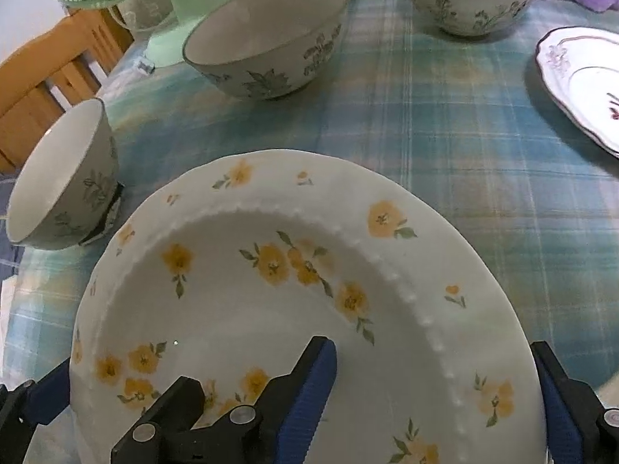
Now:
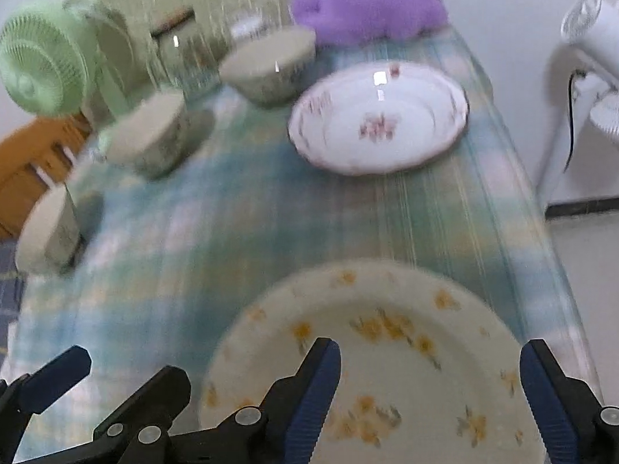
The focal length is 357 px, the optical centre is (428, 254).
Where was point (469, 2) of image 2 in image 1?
out of view
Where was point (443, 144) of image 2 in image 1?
out of view
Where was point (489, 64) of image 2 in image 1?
out of view
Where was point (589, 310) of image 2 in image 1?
out of view
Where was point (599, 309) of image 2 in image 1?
out of view
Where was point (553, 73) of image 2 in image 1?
out of view
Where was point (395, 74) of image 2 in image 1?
out of view
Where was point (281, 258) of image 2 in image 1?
[563, 279]
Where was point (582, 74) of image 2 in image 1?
out of view
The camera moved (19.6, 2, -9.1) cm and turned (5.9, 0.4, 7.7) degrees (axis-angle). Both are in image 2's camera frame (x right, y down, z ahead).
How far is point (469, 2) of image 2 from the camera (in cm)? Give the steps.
Match in image 1: out of view, so can't triangulate
Depth ≈ 48.7 cm
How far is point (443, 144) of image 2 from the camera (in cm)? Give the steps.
Match in image 1: out of view, so can't triangulate
Depth ≈ 29.0 cm
